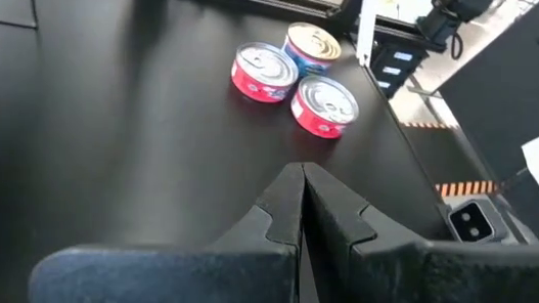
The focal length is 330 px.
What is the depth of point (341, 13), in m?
0.628
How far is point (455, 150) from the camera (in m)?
1.897
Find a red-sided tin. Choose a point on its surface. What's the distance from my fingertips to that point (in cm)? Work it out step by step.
Where the fingertips would meet: pixel (304, 179), depth ~ 11.0 cm
Red-sided tin: pixel (323, 106), depth ~ 42.4 cm
Forward = object depth - fingertip depth = 42.4 - 11.0 = 31.4 cm
Right of the fingertips ~ 5.3 cm
Down from the fingertips ~ -3.8 cm
Distance = sqrt(forward**2 + right**2 + down**2) = sqrt(31.4**2 + 5.3**2 + (-3.8)**2) = 32.1 cm
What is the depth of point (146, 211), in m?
0.287
